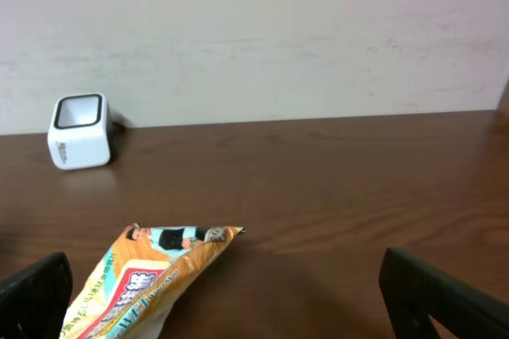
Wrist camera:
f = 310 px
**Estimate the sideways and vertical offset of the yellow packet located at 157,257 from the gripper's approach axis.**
Left: 5.3 cm, down: 10.2 cm.

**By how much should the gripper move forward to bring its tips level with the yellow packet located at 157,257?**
12.8 cm.

